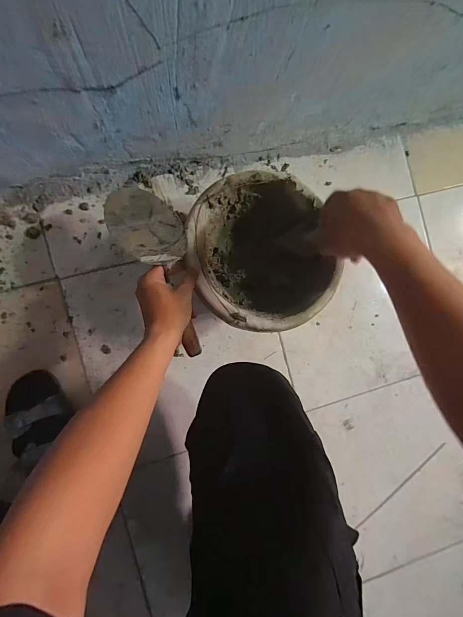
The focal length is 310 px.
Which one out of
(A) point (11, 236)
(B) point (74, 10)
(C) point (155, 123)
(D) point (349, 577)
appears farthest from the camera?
(A) point (11, 236)

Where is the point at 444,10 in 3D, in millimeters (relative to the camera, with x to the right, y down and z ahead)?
(280, -392, 404)

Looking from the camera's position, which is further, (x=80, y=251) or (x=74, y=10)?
(x=80, y=251)

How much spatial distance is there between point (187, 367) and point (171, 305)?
258 mm

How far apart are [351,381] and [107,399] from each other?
563mm

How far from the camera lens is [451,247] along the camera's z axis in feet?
2.377

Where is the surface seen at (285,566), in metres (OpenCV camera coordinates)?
(0.060, 0.290, 0.346)

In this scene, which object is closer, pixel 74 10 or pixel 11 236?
pixel 74 10

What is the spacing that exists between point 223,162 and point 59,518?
0.635 meters

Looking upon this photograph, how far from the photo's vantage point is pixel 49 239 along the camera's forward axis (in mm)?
600

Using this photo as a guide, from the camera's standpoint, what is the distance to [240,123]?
0.544 m

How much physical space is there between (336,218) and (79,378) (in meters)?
0.538

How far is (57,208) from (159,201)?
0.805 ft

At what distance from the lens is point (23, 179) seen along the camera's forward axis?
0.551m

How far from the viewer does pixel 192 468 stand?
1.318 feet

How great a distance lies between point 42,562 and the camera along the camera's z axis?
0.206 metres

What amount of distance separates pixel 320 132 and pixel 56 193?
1.806 ft

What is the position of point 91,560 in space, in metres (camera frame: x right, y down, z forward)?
(-0.112, 0.201, 0.245)

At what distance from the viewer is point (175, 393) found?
629 mm

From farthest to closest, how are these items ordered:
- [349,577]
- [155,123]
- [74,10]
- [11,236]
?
1. [11,236]
2. [155,123]
3. [349,577]
4. [74,10]

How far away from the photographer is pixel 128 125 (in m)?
0.481

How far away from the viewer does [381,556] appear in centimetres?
67.2

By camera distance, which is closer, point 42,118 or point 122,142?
point 42,118
